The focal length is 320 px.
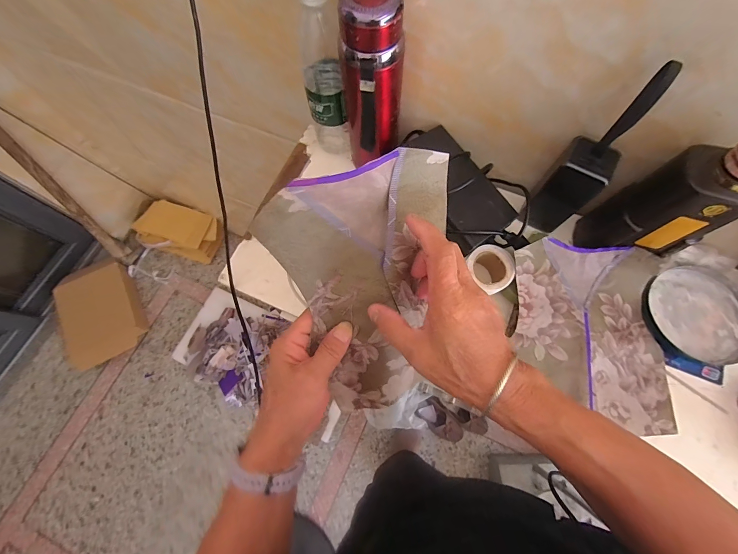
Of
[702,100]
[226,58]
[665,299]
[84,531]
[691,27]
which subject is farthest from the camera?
[84,531]

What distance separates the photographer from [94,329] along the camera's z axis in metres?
1.212

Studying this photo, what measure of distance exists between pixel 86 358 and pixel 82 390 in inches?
4.60

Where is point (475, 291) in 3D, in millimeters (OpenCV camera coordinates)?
(85, 12, 254)

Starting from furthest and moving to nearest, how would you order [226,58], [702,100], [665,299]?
[226,58], [665,299], [702,100]

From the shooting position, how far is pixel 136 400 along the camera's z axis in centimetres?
119.0

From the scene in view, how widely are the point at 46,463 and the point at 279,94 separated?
145.4 centimetres

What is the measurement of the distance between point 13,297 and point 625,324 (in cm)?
182.1

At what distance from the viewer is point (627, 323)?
406mm

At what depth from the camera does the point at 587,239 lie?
1.517 ft

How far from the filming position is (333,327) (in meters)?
0.302

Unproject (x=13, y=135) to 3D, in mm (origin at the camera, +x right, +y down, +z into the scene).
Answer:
(-1061, -424, 943)

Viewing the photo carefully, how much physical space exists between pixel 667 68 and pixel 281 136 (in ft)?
1.839

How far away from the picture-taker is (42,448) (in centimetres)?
108.6

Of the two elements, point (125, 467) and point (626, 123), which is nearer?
point (626, 123)

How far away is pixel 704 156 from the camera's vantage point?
0.973 feet

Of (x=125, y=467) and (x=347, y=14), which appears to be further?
(x=125, y=467)

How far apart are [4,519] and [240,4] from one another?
1.652m

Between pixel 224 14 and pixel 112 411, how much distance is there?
134.0 cm

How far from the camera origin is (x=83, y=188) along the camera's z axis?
1.160m

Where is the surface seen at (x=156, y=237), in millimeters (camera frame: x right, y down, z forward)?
(-847, -158, 1258)

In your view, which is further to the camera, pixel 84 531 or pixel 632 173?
pixel 84 531

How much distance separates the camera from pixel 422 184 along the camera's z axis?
288mm
